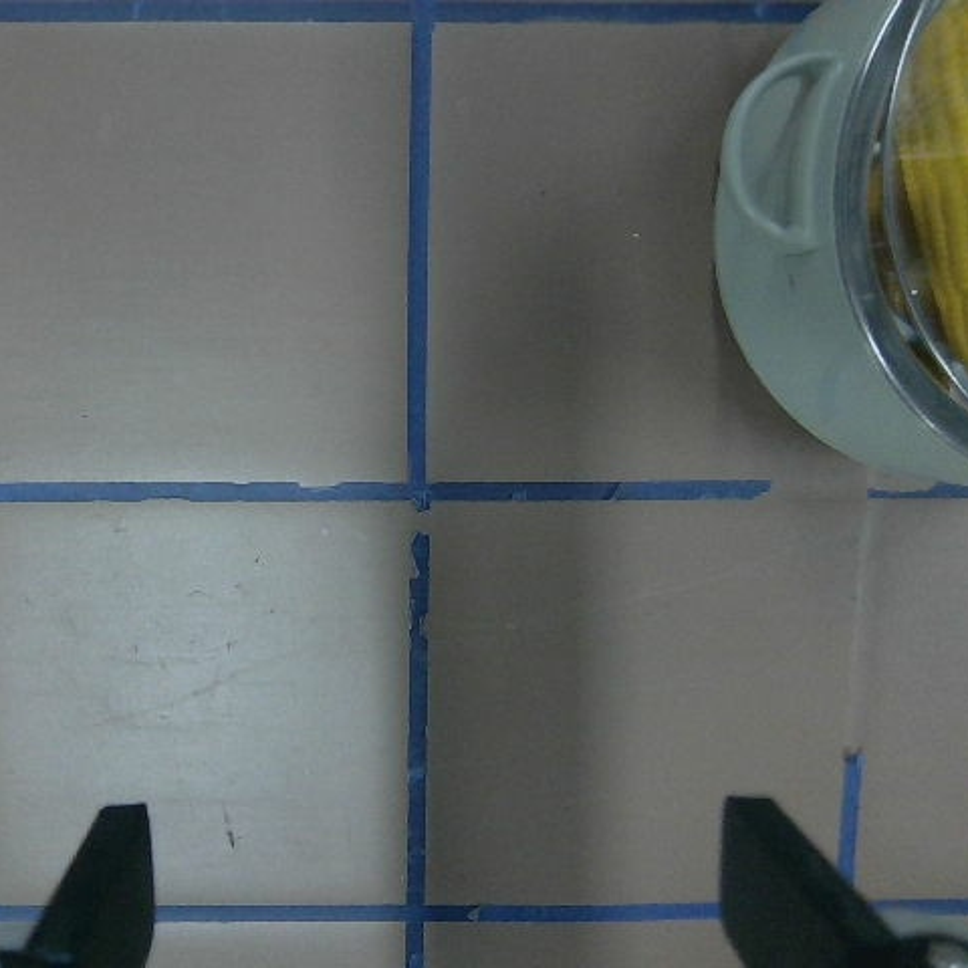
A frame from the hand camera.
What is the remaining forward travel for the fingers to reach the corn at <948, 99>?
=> 9.5 inches forward.
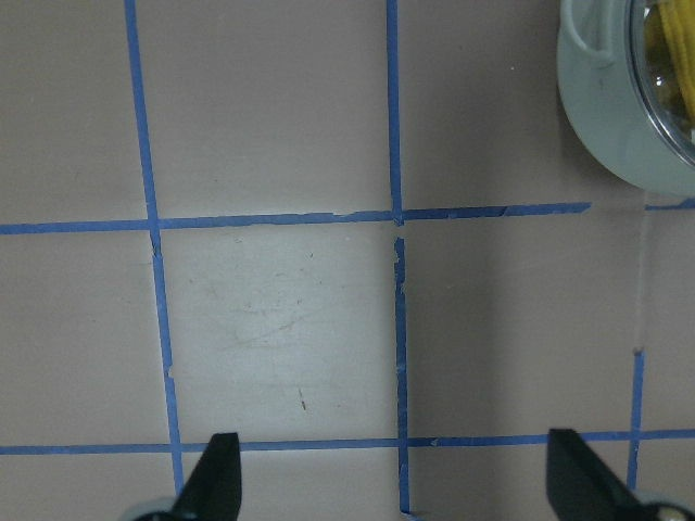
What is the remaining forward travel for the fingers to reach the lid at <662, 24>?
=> 10.2 inches forward.
